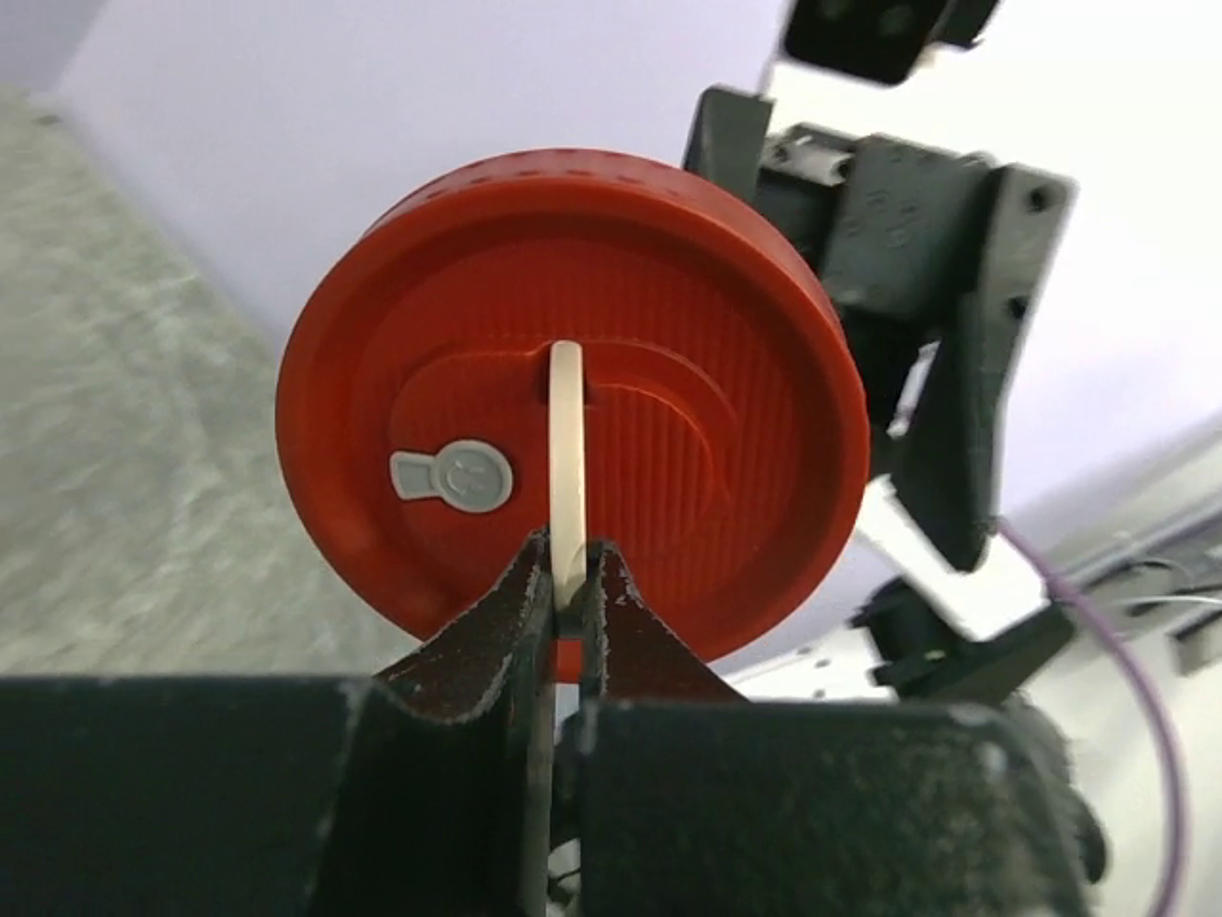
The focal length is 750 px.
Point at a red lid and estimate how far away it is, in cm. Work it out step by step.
Pixel: (728, 438)
Opposite edges: (280, 377), (865, 420)
Apparent size = √((865 - 280)² + (420 - 377)²) = 587 px
Physical size ≈ 11.4 cm
Depth = focal length × physical size / apparent size = 750 × 11.4 / 587 = 14.6 cm
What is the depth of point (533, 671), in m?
0.082
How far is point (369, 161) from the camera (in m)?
0.707
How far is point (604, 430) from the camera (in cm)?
14.2
